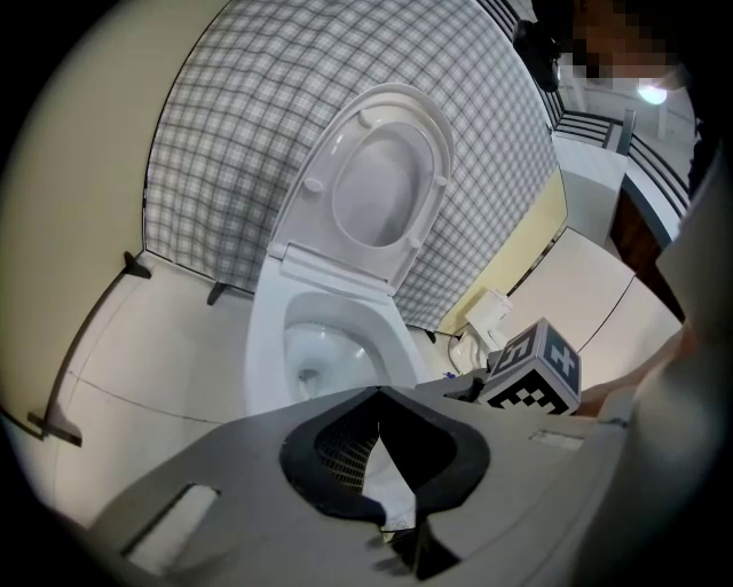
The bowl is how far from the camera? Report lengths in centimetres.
46.9 cm.
